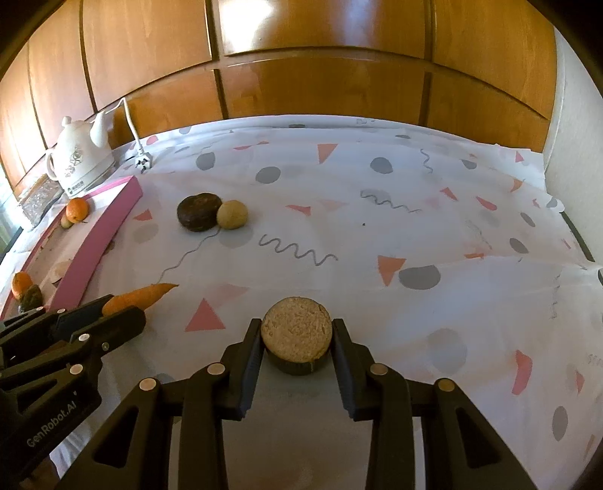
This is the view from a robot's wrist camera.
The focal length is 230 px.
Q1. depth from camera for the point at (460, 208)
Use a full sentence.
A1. As far as I can tell, the point at (460, 208) is 20.8 centimeters from the camera.

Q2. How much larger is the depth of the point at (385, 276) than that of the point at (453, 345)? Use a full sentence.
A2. The distance from the camera to the point at (385, 276) exceeds that to the point at (453, 345) by 4.0 centimeters.

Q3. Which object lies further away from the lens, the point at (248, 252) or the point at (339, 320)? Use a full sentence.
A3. Of the point at (248, 252) and the point at (339, 320), the camera is farther from the point at (248, 252).

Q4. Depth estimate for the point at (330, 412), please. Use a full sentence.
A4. The distance between the lens and the point at (330, 412) is 9.9 centimeters.

